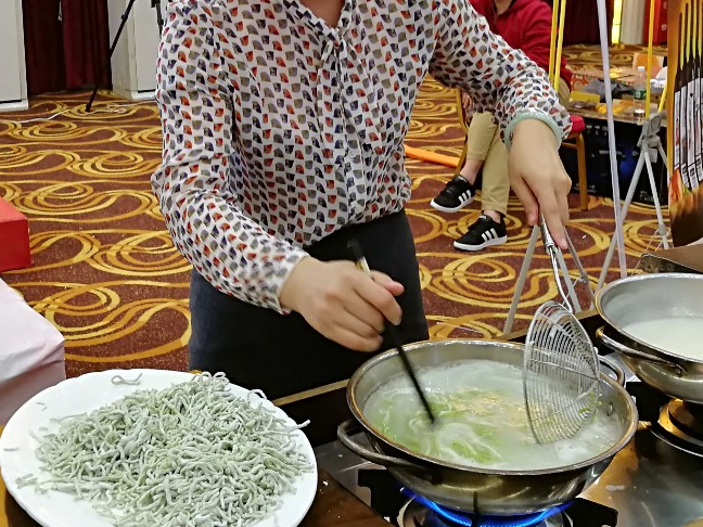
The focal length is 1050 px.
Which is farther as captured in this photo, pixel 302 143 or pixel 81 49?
pixel 81 49

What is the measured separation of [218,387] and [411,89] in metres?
0.49

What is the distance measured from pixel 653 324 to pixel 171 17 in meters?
0.71

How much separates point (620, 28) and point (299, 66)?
8.50 m

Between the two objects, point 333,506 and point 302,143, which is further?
point 302,143

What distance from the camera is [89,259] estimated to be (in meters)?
3.84

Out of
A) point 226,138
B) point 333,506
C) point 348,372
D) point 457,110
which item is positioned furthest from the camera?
point 457,110

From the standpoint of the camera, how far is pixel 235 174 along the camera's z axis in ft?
4.14

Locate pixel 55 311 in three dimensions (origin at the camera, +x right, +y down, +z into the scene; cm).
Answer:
(-95, 15, 338)

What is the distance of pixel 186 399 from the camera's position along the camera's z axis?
104 cm

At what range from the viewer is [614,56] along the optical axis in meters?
8.39

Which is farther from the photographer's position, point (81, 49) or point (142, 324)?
point (81, 49)

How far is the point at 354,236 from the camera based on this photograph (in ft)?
4.38

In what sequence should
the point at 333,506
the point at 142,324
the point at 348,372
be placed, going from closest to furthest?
the point at 333,506, the point at 348,372, the point at 142,324

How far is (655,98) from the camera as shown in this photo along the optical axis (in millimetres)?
4808

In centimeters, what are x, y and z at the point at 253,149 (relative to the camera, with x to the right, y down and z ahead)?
(-12, -14, 124)

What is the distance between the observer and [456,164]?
516 centimetres

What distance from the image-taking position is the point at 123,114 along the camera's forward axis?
618cm

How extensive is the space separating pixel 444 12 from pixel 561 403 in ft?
1.79

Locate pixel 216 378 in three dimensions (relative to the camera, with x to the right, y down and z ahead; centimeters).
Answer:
(-14, 12, 107)

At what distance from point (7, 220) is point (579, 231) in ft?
7.37

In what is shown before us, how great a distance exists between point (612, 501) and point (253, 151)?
1.83 feet

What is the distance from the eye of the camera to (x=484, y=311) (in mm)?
3473
